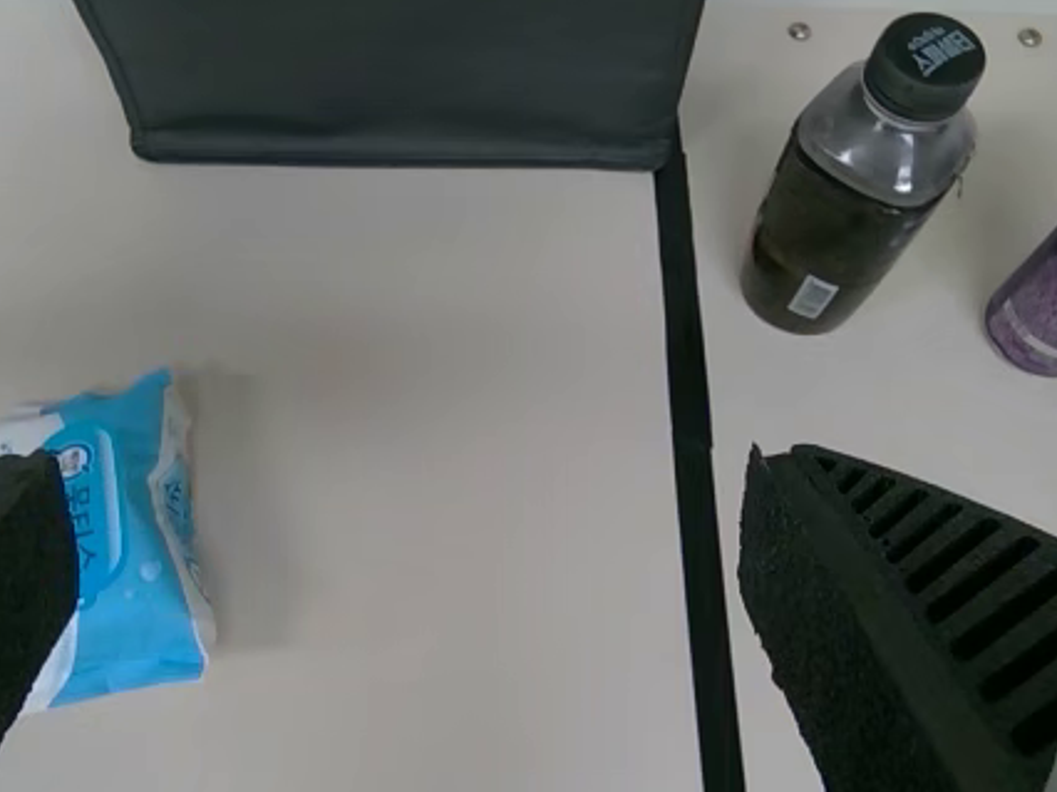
Hey, the place where the bottle at (882, 142) is: how would the wet wipes pack at (120, 445) have to move to get there, in the camera's left/right, up/down and forward/back? Give it in meters. Positive means left and down and forward. Answer in JSON. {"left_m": -0.313, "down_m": -0.121, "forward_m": -0.036}
For grasp planning: is the width of the bottle less than 0.03 m? Answer in JSON. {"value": false}
